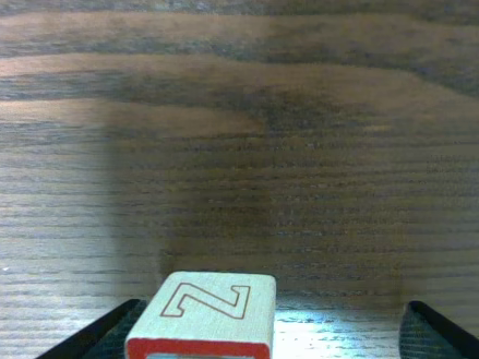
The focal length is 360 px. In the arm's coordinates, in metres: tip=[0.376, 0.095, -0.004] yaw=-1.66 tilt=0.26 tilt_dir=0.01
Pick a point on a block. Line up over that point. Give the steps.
Block: pixel (202, 331)
Spot straight below the gripper: (268, 319)
Error right in the picture ≈ -0.013 m
Error up in the picture ≈ 0.010 m (as if seen from straight overhead; perspective puts the point's pixel below the landing spot)
Picture right, in the arm's axes = (cos(yaw), sin(yaw)) = (cos(-1.66), sin(-1.66)) = (-0.089, -0.996)
Picture up, in the arm's axes = (-sin(yaw), cos(yaw)) = (0.996, -0.089)
Move = error right * picture right + error up * picture up = -0.013 * (-0.089, -0.996) + 0.010 * (0.996, -0.089) = (0.011, 0.012) m
Target = tip + move = (0.376, 0.095) + (0.011, 0.012) = (0.387, 0.107) m
Length of the move = sqrt(0.011^2 + 0.012^2) = 0.016 m
Lined up before moving (within 0.02 m)? 0.016 < 0.02, so yes
